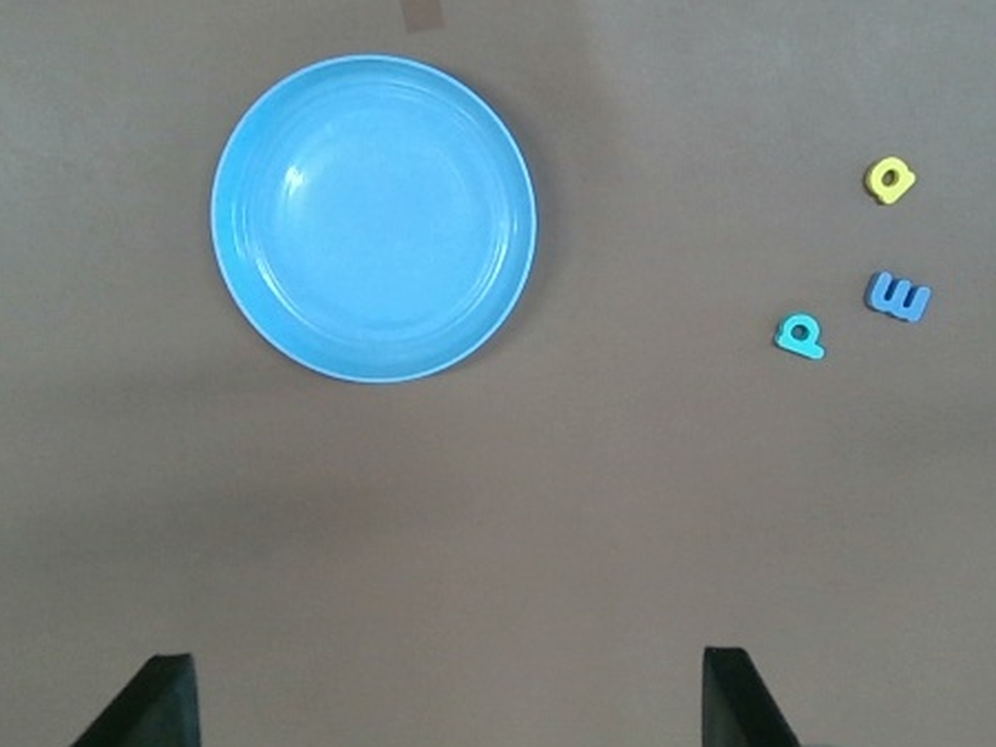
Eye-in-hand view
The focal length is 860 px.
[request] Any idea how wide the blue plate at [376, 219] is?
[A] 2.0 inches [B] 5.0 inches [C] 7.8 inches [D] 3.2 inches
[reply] C
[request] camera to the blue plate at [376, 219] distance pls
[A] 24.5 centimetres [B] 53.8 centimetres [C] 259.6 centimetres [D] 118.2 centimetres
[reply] B
